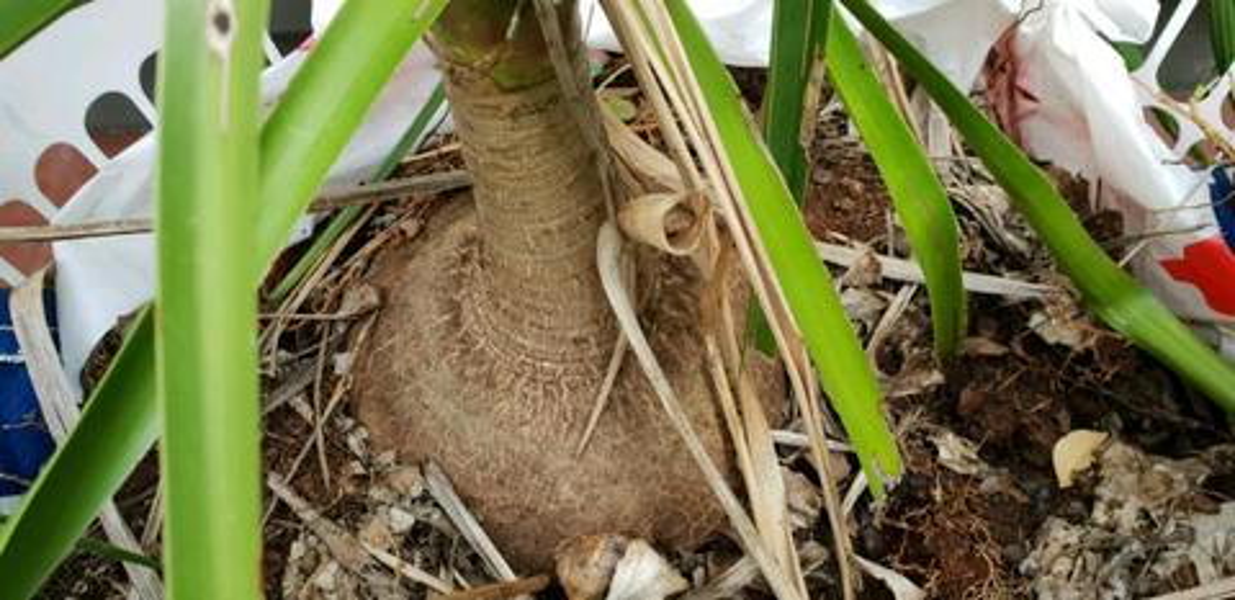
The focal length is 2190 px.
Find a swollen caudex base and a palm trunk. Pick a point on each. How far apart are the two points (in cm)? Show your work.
Swollen caudex base: at (539, 351), depth ≈ 78.3 cm
Palm trunk: at (533, 217), depth ≈ 73.1 cm
Offset across the image ≈ 4.6 cm
Depth offset = 78.3 - 73.1 = 5.2 cm
Total distance = √(offset across the image² + depth offset²) = √(4.6² + 5.2²) = 6.9 cm
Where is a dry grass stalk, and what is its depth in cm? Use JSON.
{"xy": [466, 524], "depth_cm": 81.0}
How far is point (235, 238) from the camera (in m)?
0.504
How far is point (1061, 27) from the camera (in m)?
0.867
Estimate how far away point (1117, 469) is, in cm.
81.5
